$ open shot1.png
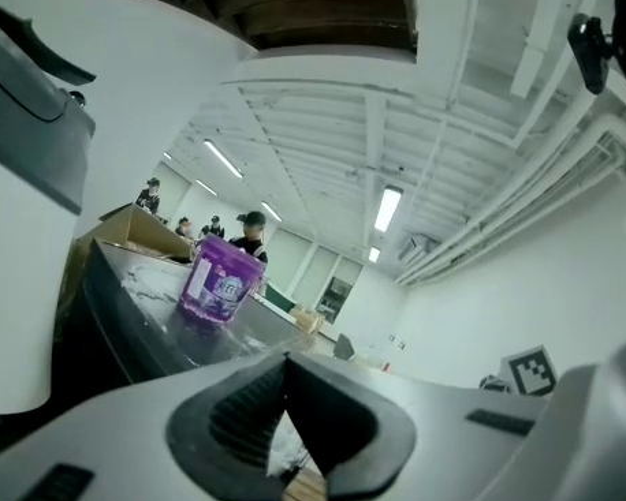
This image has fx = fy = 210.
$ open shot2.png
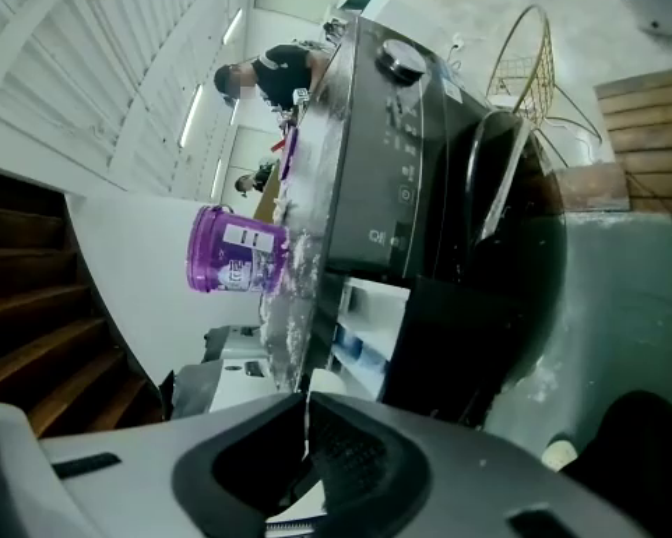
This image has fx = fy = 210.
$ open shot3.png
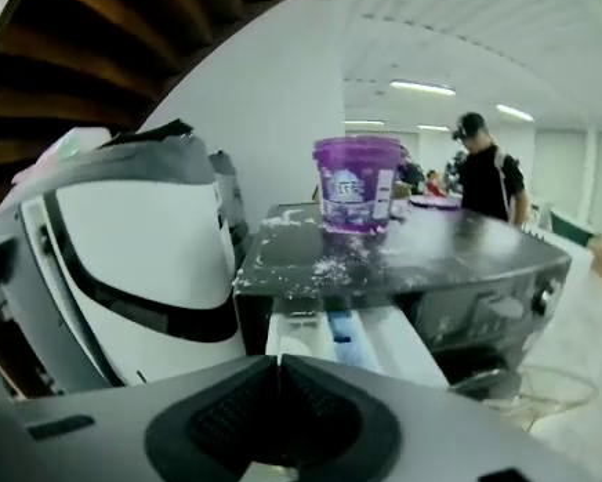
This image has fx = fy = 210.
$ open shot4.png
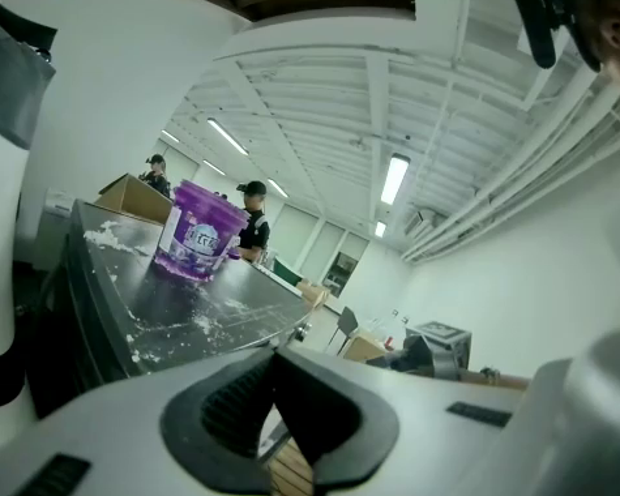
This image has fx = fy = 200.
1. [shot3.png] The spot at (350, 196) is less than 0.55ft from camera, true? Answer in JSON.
{"answer": false}
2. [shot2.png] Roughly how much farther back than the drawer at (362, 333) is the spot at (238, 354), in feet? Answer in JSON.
{"answer_ft": 2.5}
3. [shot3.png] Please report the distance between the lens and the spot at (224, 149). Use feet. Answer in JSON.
{"answer_ft": 4.7}
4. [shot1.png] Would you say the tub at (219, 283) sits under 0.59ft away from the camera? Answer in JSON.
{"answer": false}
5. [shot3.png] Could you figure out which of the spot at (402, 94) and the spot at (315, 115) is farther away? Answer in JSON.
{"answer": "spot at (402, 94)"}
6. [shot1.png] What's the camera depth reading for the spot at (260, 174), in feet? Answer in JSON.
{"answer_ft": 13.0}
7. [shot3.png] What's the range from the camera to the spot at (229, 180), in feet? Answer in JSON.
{"answer_ft": 3.7}
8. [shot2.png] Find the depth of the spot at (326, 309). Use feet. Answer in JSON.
{"answer_ft": 0.7}
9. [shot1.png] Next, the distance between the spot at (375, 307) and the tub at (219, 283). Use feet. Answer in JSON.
{"answer_ft": 14.7}
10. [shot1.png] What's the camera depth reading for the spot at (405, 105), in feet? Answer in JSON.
{"answer_ft": 4.9}
